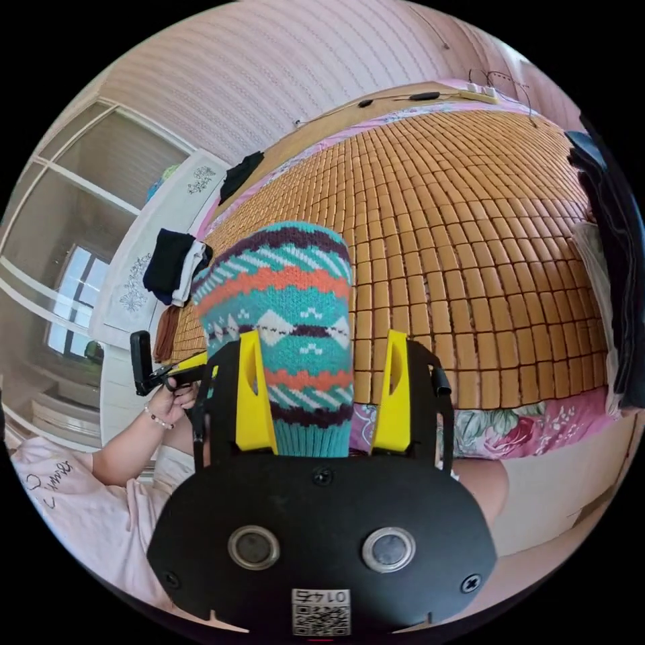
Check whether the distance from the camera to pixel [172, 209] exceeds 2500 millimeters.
no
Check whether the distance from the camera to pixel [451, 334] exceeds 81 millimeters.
yes
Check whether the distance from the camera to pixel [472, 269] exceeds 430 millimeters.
no
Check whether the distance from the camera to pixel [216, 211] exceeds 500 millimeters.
yes
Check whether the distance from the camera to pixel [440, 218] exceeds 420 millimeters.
no
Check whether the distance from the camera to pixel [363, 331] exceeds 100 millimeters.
yes
